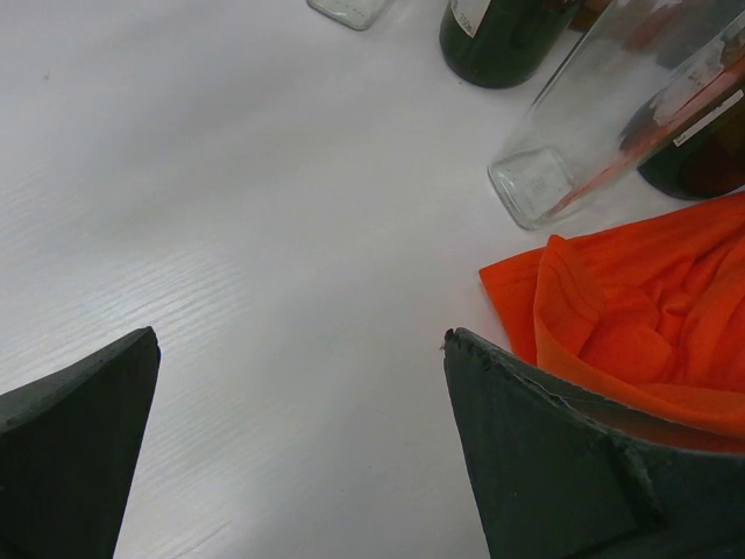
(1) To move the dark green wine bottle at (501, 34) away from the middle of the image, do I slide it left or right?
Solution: Right
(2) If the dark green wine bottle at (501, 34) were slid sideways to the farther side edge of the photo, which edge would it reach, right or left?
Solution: Left
